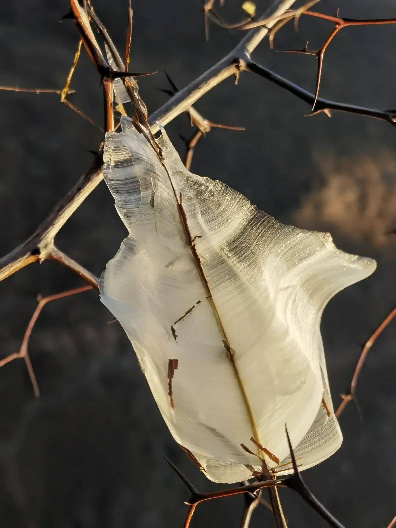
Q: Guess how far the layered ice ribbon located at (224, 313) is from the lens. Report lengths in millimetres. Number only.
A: 137
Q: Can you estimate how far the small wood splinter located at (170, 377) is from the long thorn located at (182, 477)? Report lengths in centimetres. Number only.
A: 2.6
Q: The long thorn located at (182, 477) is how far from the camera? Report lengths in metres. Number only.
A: 0.141
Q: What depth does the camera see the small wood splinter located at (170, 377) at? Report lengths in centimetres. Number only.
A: 13.6
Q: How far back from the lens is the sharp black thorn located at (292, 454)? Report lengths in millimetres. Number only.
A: 124
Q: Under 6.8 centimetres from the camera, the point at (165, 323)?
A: Nope.
